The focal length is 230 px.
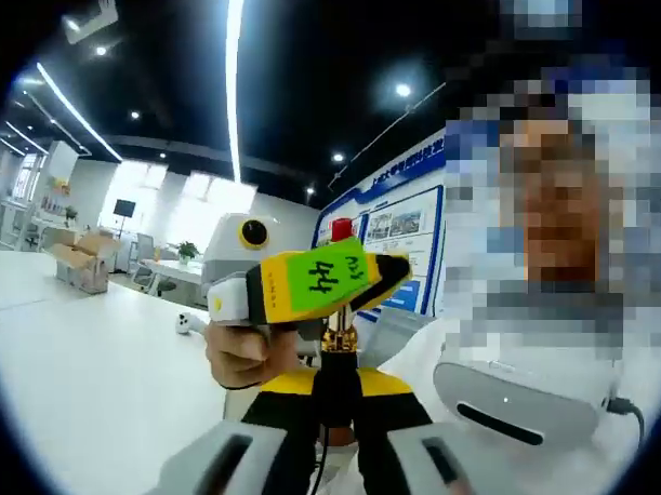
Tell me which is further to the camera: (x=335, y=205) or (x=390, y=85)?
(x=335, y=205)

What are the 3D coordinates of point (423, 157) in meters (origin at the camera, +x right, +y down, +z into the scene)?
(0.921, -0.916, 2.026)

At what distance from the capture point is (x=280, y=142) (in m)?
3.242

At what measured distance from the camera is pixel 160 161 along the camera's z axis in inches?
152.08

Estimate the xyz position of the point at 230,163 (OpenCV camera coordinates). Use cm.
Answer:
(-195.9, -167.0, 398.9)

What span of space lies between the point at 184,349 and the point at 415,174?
226.4 centimetres

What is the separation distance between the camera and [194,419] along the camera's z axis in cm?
20.4

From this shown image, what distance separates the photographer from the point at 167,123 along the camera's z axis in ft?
8.839

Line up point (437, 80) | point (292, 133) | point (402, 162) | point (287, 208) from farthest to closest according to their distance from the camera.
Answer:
point (287, 208)
point (292, 133)
point (402, 162)
point (437, 80)

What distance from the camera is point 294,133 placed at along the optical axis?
2.993 meters

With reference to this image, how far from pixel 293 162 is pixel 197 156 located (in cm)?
186.7

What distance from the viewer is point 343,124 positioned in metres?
2.668

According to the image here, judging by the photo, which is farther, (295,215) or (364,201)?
(295,215)

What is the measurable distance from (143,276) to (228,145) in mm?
2612

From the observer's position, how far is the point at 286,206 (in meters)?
4.947

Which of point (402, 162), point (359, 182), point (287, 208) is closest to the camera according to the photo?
point (402, 162)

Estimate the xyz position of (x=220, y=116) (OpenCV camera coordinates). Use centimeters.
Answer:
(-161.2, -193.9, 265.0)

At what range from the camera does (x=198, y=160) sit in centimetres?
392.6

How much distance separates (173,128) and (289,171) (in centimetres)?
236.6

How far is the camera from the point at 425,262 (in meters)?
1.660

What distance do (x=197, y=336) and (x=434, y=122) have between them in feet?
8.522

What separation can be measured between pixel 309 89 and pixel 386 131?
1.069 m

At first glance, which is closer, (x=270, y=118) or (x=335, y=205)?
(x=270, y=118)
